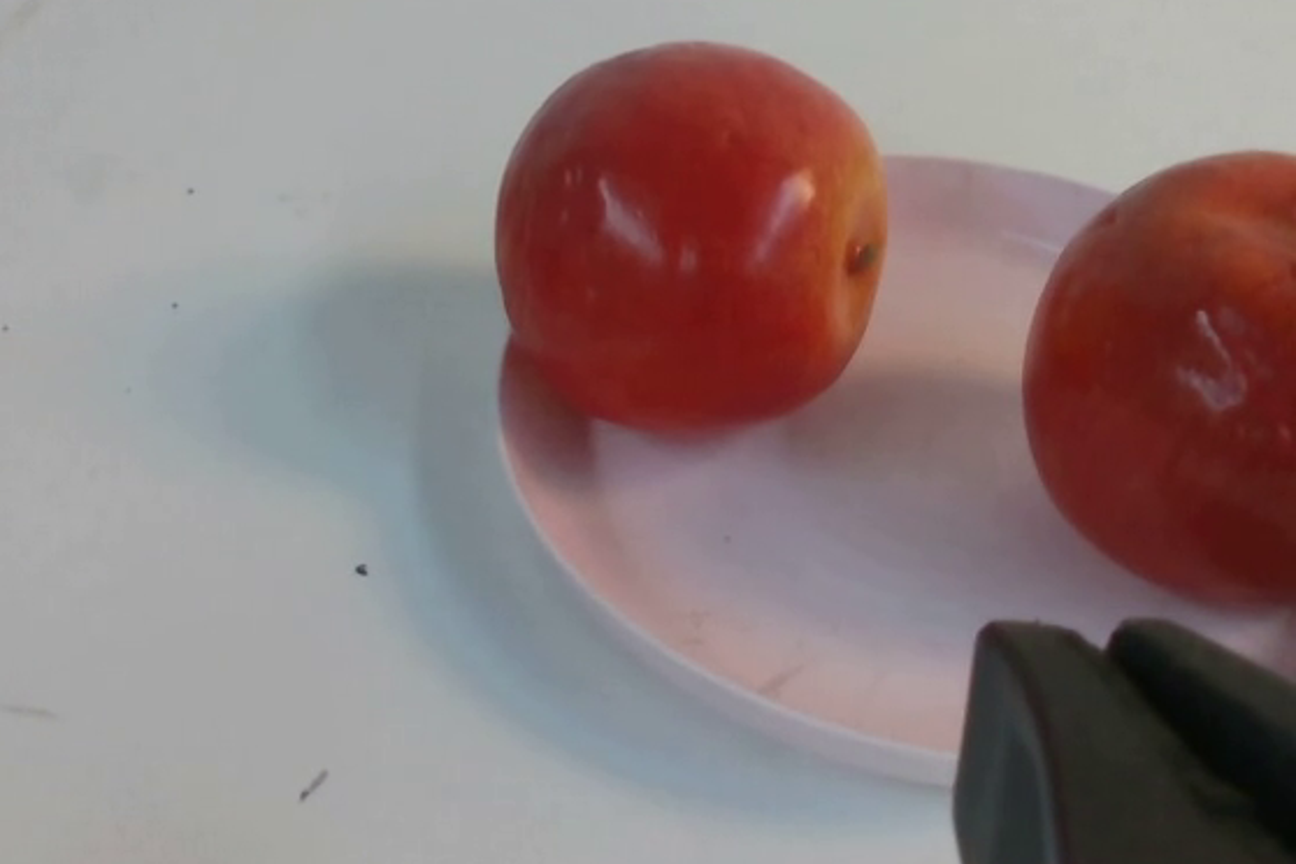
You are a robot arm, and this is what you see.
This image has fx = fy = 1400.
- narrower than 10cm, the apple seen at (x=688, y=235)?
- yep
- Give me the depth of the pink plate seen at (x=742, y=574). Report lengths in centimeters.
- 27.5cm
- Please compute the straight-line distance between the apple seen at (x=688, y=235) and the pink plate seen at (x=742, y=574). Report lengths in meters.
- 0.069m
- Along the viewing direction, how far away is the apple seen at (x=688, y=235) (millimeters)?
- 250mm
